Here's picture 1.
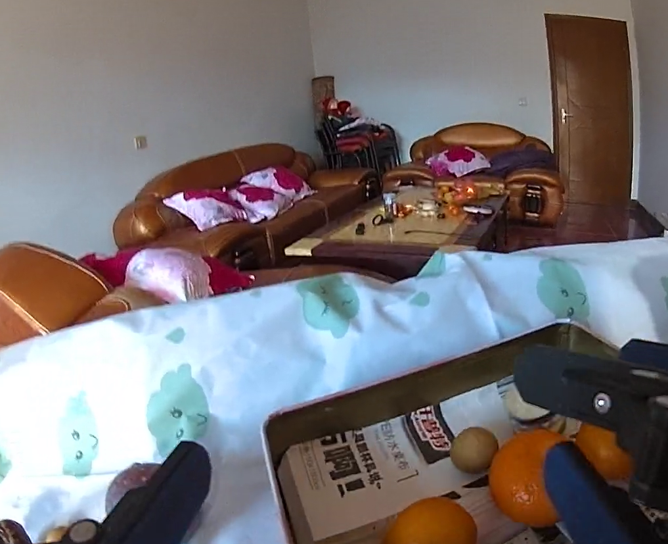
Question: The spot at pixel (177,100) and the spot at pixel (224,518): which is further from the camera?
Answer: the spot at pixel (177,100)

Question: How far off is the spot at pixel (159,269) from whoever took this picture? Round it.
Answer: 1.2 m

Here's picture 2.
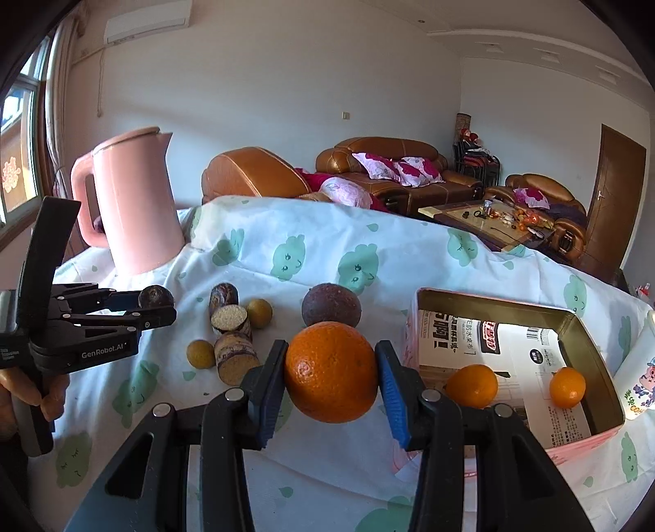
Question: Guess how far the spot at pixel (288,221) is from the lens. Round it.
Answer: 0.3 m

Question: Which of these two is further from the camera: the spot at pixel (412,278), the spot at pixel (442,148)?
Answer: the spot at pixel (442,148)

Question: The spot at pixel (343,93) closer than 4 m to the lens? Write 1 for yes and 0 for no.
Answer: 1

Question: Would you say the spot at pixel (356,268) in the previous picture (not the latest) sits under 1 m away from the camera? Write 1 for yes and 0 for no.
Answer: 0

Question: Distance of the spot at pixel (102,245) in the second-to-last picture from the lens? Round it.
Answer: 2.3 m

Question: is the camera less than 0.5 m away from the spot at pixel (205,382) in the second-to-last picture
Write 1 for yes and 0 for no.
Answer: 1

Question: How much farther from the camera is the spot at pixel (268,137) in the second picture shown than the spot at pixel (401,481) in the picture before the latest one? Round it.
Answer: 1.9 m

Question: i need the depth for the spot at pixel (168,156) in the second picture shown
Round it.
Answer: 1.7 m

